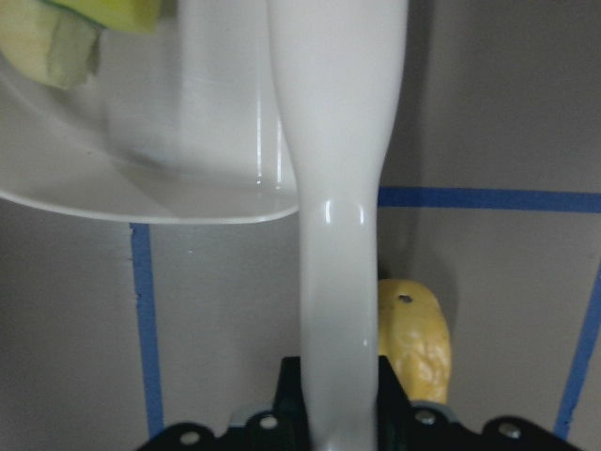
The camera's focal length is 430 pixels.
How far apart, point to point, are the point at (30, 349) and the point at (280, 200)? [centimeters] 17.5
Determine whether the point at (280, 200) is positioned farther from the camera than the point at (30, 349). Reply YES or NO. NO
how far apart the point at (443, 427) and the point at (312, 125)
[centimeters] 8.4
